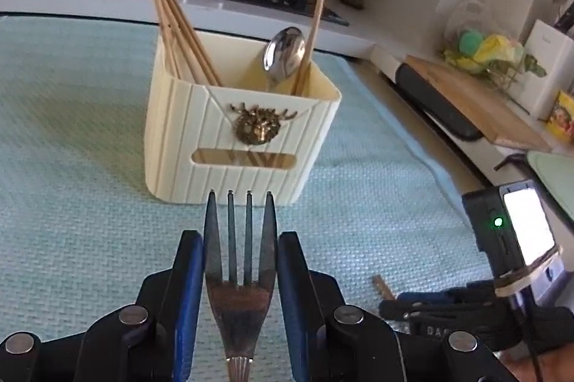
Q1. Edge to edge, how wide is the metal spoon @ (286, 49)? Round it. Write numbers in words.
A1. Six centimetres

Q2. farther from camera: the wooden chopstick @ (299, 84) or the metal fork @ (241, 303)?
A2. The wooden chopstick

